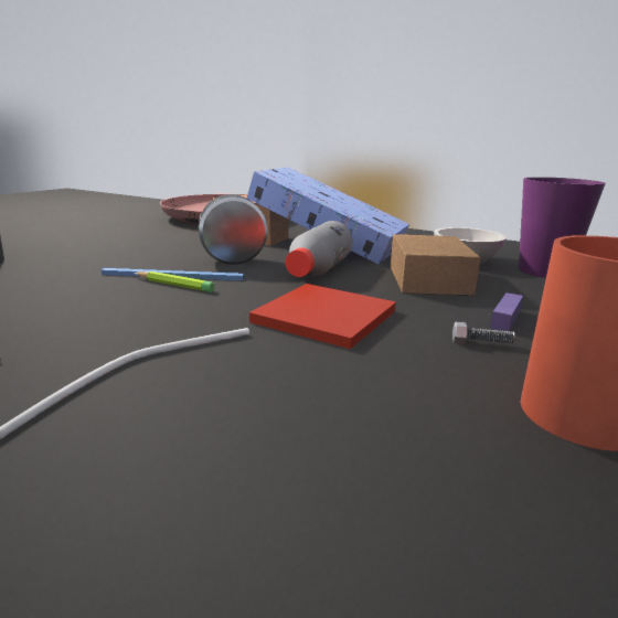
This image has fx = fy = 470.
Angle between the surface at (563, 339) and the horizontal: 90°
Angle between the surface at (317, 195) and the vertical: 72°
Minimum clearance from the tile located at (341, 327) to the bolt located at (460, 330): 2.5 inches
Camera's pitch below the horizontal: 21°
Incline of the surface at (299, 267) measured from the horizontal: 90°
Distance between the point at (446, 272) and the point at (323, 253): 5.3 inches
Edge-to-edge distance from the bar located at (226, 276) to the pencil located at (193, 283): 0.2 inches
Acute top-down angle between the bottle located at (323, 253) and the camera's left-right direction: 69°
